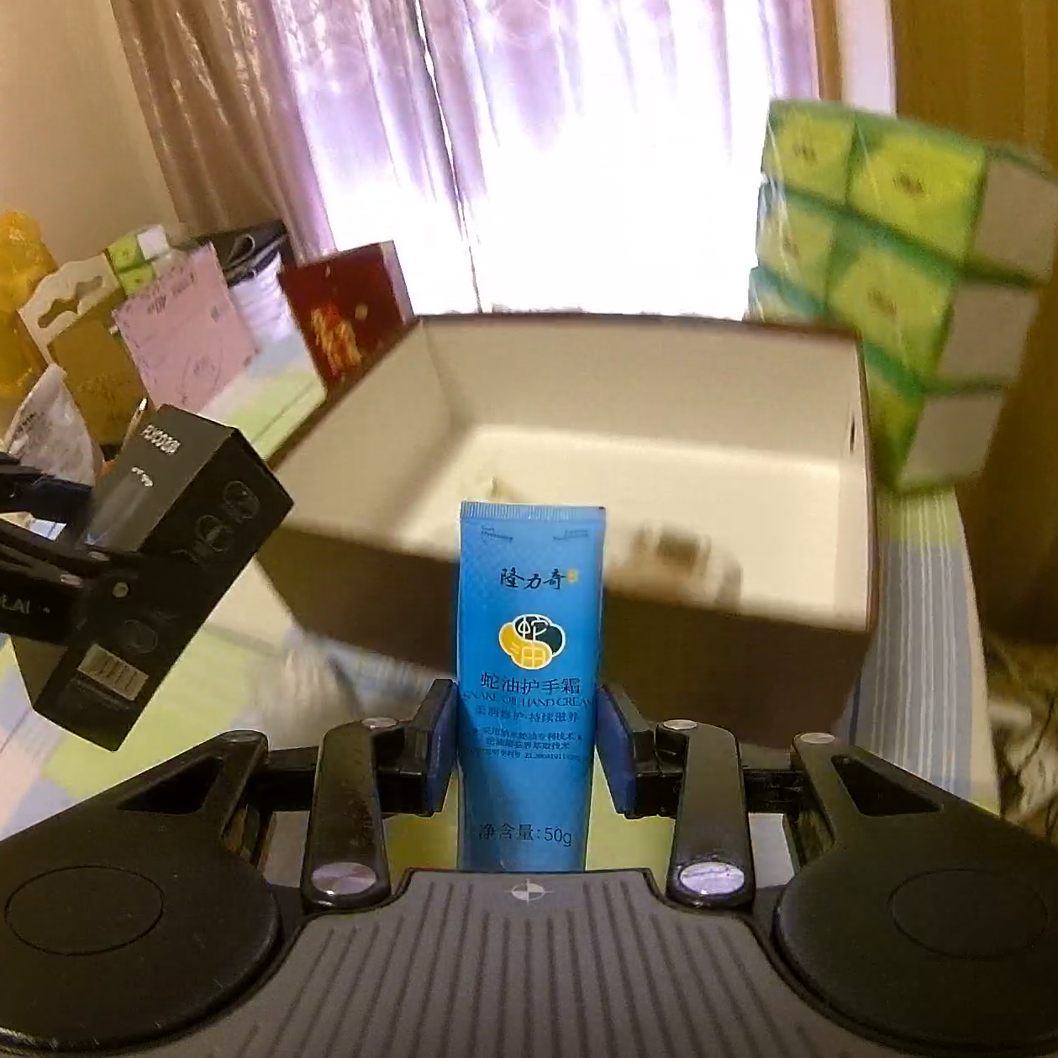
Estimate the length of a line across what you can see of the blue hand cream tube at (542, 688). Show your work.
True size ≈ 2.7 cm
Edges: (459, 686), (594, 690)
Size in the image = √((594 − 459)² + (690 − 686)²) = 135 px
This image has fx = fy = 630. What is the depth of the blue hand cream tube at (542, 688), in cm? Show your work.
Depth = focal length × true size / size in the image = 630 × 2.7 / 135 = 12.6 cm
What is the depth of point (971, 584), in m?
0.329
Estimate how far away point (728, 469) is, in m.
0.441
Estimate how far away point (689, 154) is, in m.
1.101
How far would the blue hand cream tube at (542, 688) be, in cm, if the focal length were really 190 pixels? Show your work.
Depth = focal length × true size / size in the image = 190 × 2.7 / 135 = 3.8 cm
